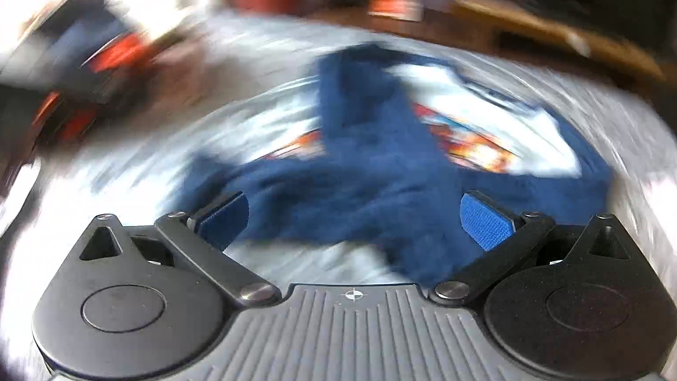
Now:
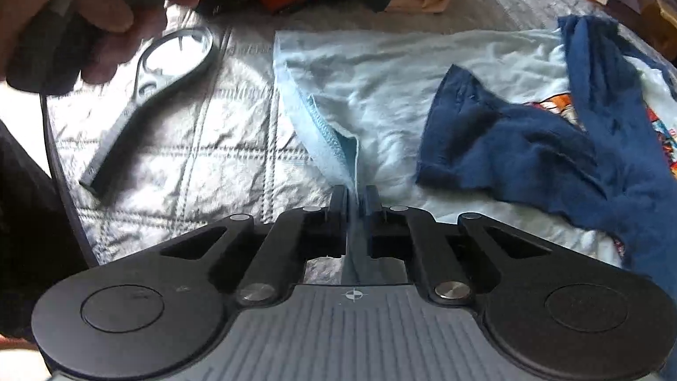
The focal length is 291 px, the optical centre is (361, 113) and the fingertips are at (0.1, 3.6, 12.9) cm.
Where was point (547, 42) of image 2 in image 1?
[290, 93]
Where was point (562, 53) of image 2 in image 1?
[315, 94]
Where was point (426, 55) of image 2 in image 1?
[179, 144]
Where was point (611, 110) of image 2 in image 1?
[369, 126]
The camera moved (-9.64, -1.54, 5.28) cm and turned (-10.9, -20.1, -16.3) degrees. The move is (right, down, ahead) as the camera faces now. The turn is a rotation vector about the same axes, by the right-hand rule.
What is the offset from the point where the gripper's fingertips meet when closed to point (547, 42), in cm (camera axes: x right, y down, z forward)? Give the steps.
Same point in image 1: (290, 93)
Lens distortion: too large to triangulate
Depth by eye ≈ 25.8 cm
Right of the camera ≈ 19.7 cm
Down from the camera ≈ -7.6 cm
Offset = (right, down, depth) − fingertips = (19.7, -7.6, 25.8) − (0.1, 3.6, 12.9) = (19.6, -11.2, 12.9) cm
Is that point where the fingertips would close? no
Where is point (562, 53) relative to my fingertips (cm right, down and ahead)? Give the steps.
Same point in image 1: (315, 94)
Lens distortion: too large to triangulate
Depth by eye ≈ 24.2 cm
Right of the camera ≈ 20.5 cm
Down from the camera ≈ -6.2 cm
Offset = (right, down, depth) − fingertips = (20.5, -6.2, 24.2) − (0.1, 3.6, 12.9) = (20.4, -9.8, 11.3) cm
Is that point where the fingertips would close? no
